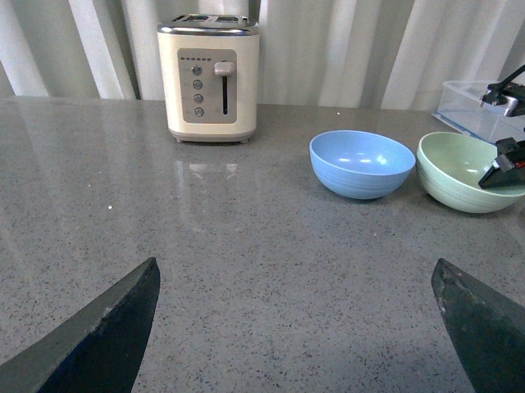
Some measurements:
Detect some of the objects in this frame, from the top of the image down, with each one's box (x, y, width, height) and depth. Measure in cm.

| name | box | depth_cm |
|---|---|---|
| cream toaster | [158, 14, 102, 128] | 47.5 |
| clear plastic container | [435, 80, 90, 64] | 67.8 |
| blue bowl | [309, 130, 107, 69] | 48.6 |

